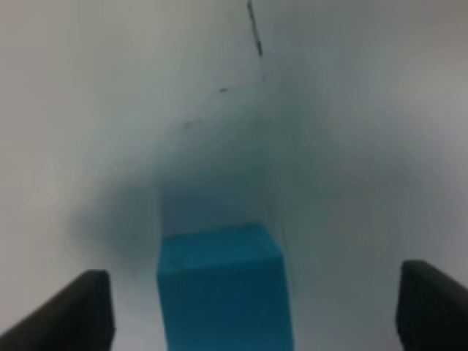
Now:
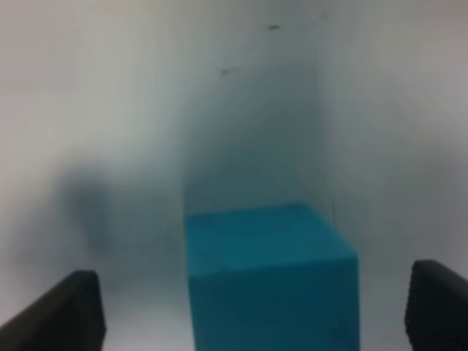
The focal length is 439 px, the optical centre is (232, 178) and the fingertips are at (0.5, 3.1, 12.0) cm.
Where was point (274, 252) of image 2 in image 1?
[224, 257]
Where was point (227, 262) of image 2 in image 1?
[188, 265]
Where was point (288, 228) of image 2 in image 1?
[240, 242]
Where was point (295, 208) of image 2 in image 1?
[251, 229]
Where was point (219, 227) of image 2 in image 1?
[188, 243]
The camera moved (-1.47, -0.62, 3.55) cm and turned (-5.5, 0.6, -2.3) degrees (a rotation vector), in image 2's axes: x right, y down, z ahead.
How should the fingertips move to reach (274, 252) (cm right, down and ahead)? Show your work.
Same point in image 1: (224, 257)
Lens distortion: small
Without the rotation = (224, 257) rotated by (5.5, -0.6, 2.3) degrees = (217, 214)
Disparity in x = 217 - 274 = -57 px
Pixels from centre = 217 - 232 = -15 px
Depth = (focal length · move right - pixels from centre · move ahead) / disparity = (439 · (-1.47) - (-15) · 3.55) / (-57) = (-645.33 - (-53.25)) / (-57) = -592.08 / (-57) = 10.4 cm
Right of the camera = (x - centre x) · depth / focal length = (274 - 232) · 10.4 / 439 = 1.0 cm
Down from the camera = (y - centre y) · depth / focal length = (252 - 178) · 10.4 / 439 = 1.8 cm
From the fingertips = (right, down, depth) - fingertips = (1.0, 1.8, 10.4) - (0.5, 3.1, 12.0) = (0.5, -1.3, -1.6) cm
Between the fingers? no
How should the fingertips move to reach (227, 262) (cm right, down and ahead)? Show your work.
Same point in image 1: (188, 265)
Lens distortion: small
Without the rotation = (188, 265) rotated by (5.5, -0.6, 2.3) degrees = (181, 220)
Disparity in x = 181 - 227 = -46 px
Pixels from centre = 181 - 232 = -51 px
Depth = (focal length · move right - pixels from centre · move ahead) / disparity = (439 · (-1.47) - (-51) · 3.55) / (-46) = (-645.33 - (-181.05)) / (-46) = -464.28 / (-46) = 10.1 cm
Right of the camera = (x - centre x) · depth / focal length = (227 - 232) · 10.1 / 439 = -0.1 cm
Down from the camera = (y - centre y) · depth / focal length = (262 - 178) · 10.1 / 439 = 1.9 cm
From the fingertips = (right, down, depth) - fingertips = (-0.1, 1.9, 10.1) - (0.5, 3.1, 12.0) = (-0.6, -1.2, -1.9) cm
Between the fingers? maybe
